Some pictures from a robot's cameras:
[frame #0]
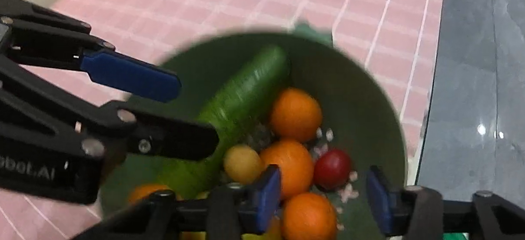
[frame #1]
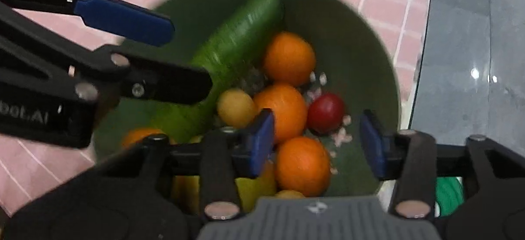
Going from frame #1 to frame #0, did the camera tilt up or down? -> up
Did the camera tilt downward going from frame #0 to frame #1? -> yes
